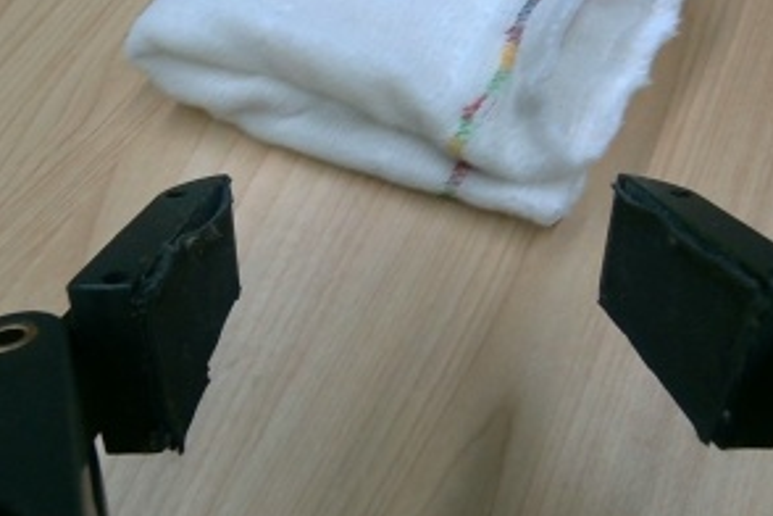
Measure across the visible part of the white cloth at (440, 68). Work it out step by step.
Actual span ≈ 14.4 cm
Opposite edges: (143, 68), (648, 68)
Span in pixels = 648 - 143 = 505 px
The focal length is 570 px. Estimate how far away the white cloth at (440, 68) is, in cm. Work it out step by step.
Distance = focal length × actual span / span in pixels = 570 × 14.4 / 505 = 16.3 cm
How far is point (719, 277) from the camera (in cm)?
7.5
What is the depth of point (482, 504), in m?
0.125
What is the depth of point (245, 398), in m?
0.140
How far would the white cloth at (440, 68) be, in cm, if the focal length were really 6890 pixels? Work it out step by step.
Distance = focal length × actual span / span in pixels = 6890 × 14.4 / 505 = 196.5 cm
